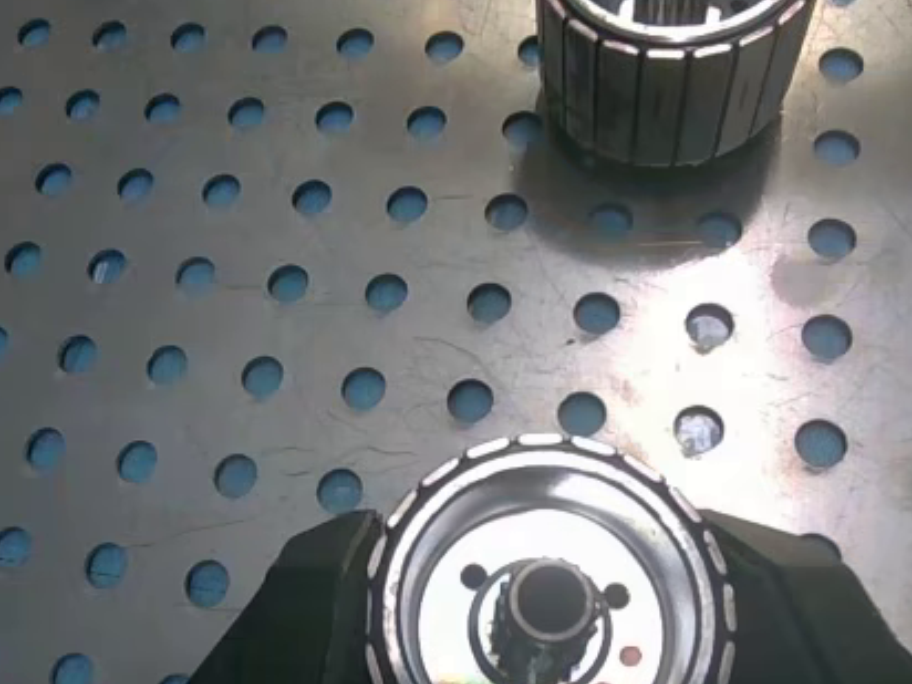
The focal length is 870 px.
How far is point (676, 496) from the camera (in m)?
0.096
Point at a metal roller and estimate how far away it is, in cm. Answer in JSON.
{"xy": [676, 1], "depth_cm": 11.6}
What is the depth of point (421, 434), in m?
0.120
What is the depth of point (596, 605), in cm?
8.9
